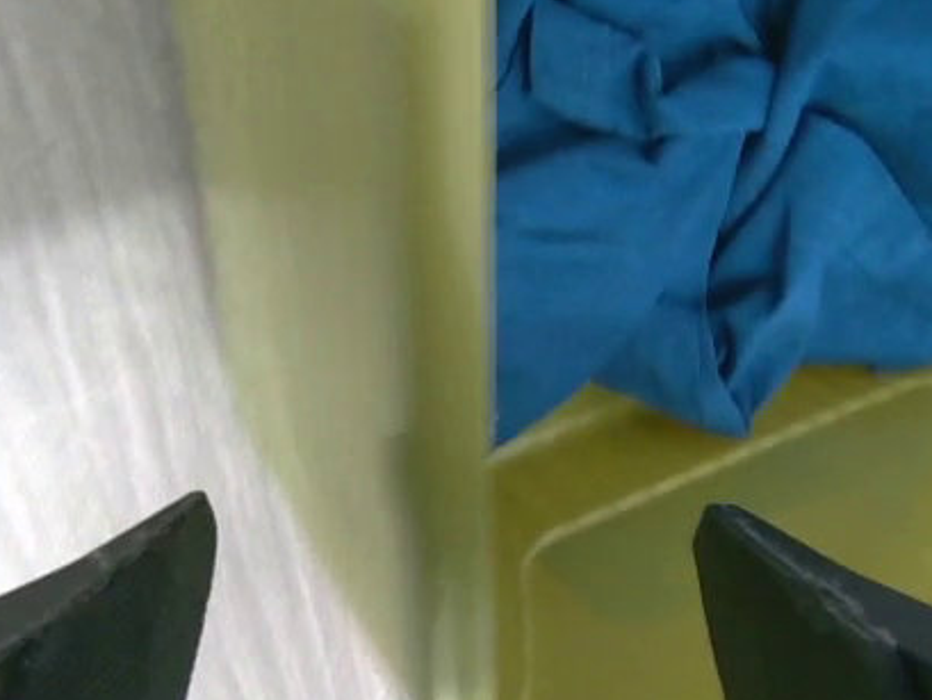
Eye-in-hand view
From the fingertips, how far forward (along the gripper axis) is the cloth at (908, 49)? Roughly 16.4 centimeters.
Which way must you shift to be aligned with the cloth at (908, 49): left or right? Right.
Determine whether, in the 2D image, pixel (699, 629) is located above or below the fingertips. Below.
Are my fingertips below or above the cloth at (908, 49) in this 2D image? Below.
